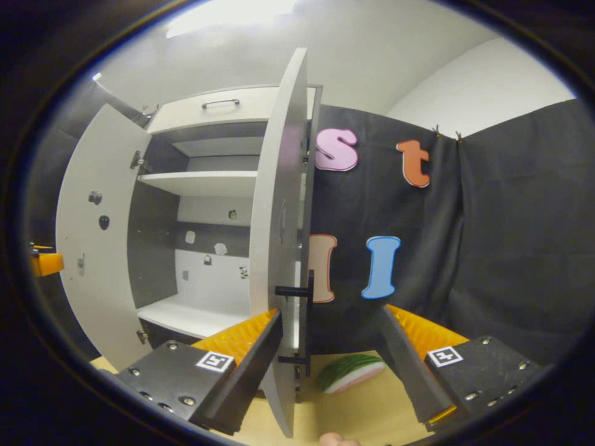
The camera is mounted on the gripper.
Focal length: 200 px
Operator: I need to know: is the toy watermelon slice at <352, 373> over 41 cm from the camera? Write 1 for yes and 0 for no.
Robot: 1
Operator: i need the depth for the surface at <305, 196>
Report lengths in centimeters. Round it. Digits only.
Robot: 39
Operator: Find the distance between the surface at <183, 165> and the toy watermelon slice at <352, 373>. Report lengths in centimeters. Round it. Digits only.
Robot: 111
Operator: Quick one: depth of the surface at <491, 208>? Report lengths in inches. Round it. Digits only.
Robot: 22
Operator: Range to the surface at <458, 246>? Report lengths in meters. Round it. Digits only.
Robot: 0.73
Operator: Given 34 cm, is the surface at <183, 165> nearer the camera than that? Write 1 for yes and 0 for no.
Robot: 0
